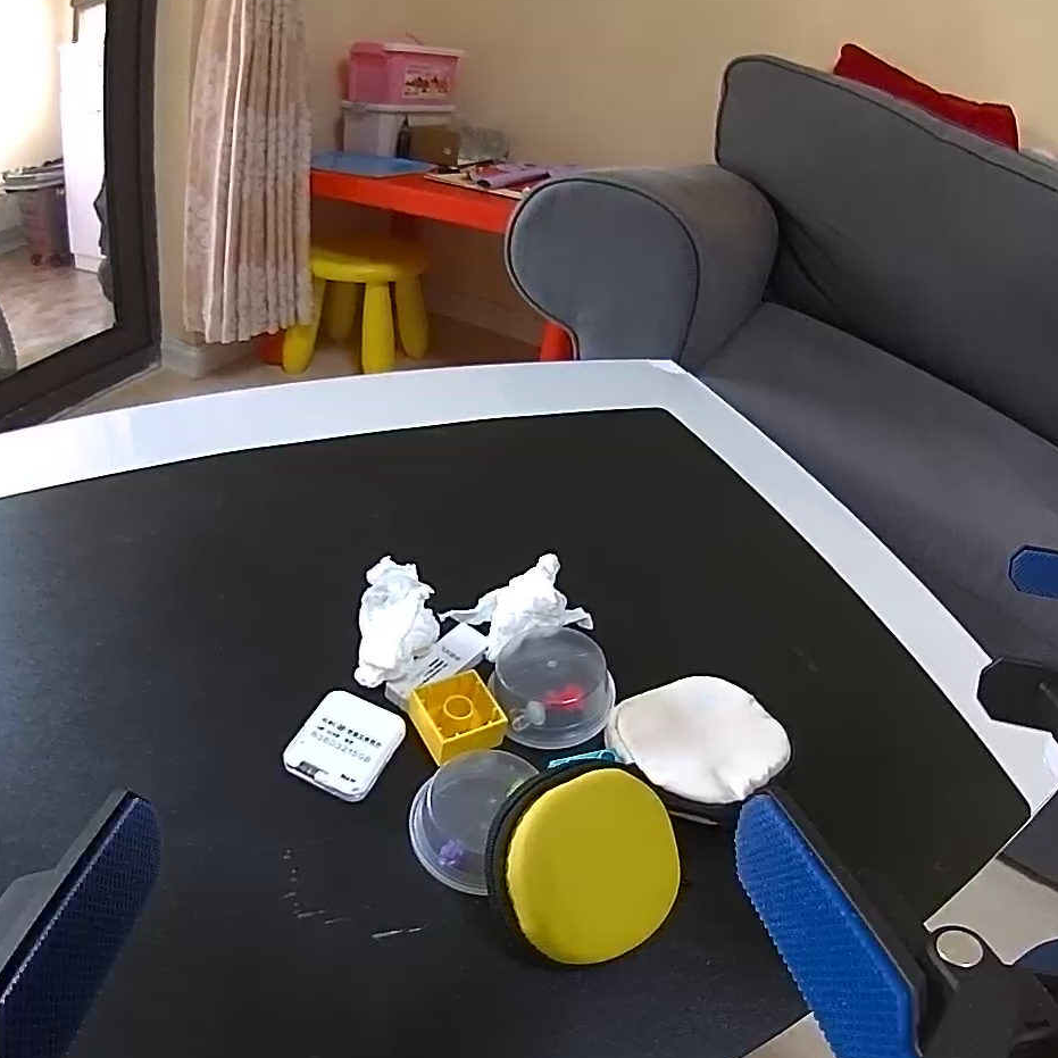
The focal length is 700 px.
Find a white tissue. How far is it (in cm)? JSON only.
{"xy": [400, 630], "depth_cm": 30.7}
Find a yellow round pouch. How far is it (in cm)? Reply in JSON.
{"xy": [584, 866], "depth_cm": 22.6}
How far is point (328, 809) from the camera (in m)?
0.280
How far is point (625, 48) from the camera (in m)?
1.124
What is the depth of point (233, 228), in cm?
114.3
